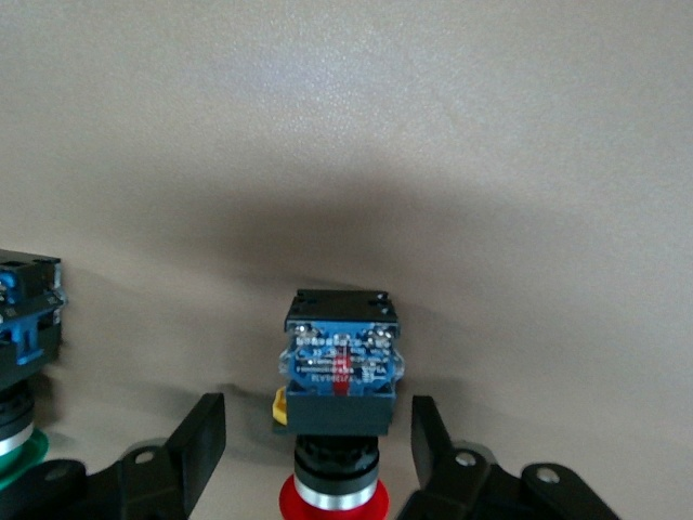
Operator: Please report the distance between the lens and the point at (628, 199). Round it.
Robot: 14 cm.
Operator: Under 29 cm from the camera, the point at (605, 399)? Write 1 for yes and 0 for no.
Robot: 1
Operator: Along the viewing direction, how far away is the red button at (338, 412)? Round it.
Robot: About 13 cm from the camera.
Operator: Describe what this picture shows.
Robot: A robot gripper's two black fingers are open on either side of a push-button switch with a blue see-through part, lying on a pale surface with another switch at the left edge.
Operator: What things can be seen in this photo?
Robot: There are two push-button switches, one with a red base and one with a green base, and two black gripper fingers on a pale surface.
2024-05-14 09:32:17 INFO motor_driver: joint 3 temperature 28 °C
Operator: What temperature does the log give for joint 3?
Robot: 28 °C
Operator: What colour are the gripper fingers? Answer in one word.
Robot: Black
